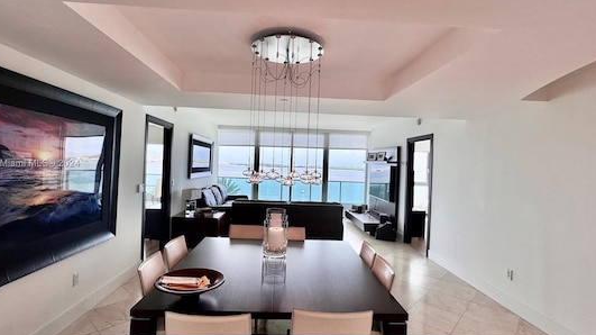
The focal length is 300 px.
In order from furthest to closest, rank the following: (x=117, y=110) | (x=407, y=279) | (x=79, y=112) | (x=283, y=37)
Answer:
(x=407, y=279), (x=117, y=110), (x=79, y=112), (x=283, y=37)

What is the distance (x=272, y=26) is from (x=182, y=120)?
3875 mm

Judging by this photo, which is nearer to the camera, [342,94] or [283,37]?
[283,37]

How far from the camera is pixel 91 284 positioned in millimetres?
2994

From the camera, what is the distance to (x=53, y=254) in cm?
241

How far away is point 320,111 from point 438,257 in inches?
120

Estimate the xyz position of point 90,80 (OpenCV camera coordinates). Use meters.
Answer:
(-1.92, -0.81, 2.72)

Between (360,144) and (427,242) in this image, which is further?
(360,144)

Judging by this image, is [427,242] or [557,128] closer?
[557,128]

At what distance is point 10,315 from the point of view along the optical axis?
6.86ft

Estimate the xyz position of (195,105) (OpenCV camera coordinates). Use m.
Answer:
(-1.31, -0.80, 3.79)

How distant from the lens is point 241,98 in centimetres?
341

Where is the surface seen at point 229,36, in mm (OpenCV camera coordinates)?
(-538, -1029, 2317)

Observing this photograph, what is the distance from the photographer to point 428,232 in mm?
5176

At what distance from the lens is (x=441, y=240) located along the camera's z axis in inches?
188

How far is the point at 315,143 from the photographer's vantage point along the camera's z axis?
8.88m

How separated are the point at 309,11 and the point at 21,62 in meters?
2.11

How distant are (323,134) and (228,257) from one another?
6.80 m

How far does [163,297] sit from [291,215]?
3143 mm

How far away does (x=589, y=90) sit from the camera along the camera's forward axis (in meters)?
2.60

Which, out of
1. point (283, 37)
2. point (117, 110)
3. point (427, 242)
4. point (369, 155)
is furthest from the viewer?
point (369, 155)

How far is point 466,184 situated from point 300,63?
10.0 feet

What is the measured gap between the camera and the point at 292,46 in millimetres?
2315
